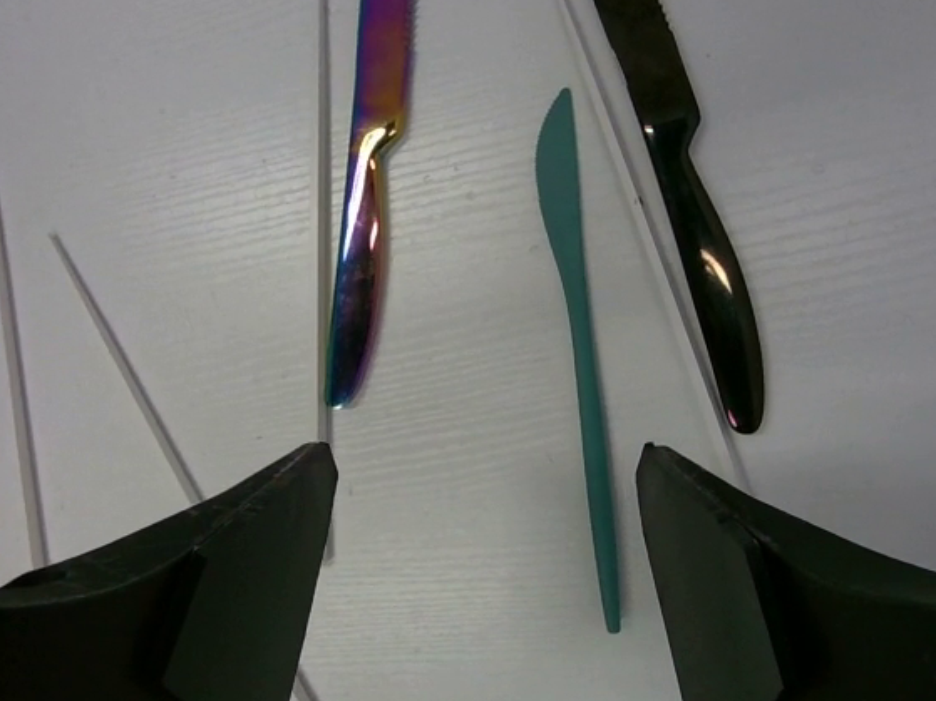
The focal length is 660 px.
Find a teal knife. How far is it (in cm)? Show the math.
Position in the image: (585, 353)
Edge pixels: (551, 105), (603, 615)
Size in pixels = √((603 - 551)² + (615 - 105)²) = 513 px
Physical size ≈ 17.9 cm
Depth = focal length · physical size / size in pixels = 660 · 17.9 / 513 = 23.0 cm
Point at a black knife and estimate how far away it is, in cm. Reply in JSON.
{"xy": [697, 220], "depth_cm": 21.2}
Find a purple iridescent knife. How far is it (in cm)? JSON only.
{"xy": [370, 186], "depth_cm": 23.7}
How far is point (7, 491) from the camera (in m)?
0.294
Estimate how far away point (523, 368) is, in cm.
23.4
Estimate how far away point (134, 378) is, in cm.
27.3
